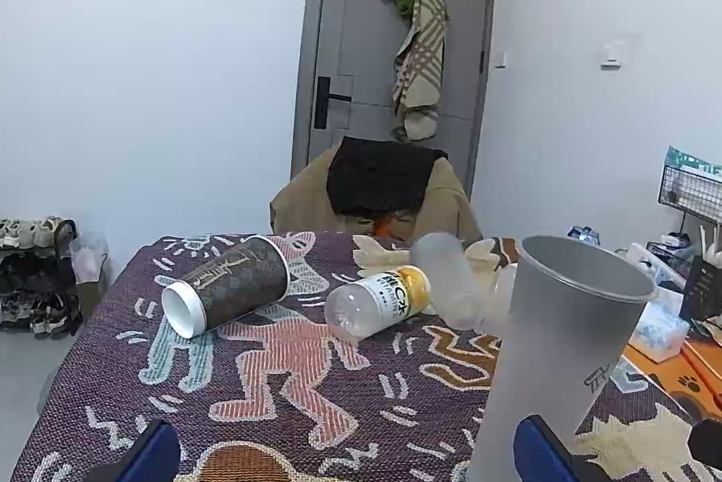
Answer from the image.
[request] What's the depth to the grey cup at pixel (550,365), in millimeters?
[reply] 199 millimeters
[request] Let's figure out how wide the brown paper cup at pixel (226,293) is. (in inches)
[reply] 2.9 inches
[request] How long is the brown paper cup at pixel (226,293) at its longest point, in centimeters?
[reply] 15.3 centimeters
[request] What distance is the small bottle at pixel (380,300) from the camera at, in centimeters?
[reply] 45.0 centimeters
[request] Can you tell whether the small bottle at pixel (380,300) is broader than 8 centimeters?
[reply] no
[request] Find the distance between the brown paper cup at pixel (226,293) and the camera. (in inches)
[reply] 17.2 inches
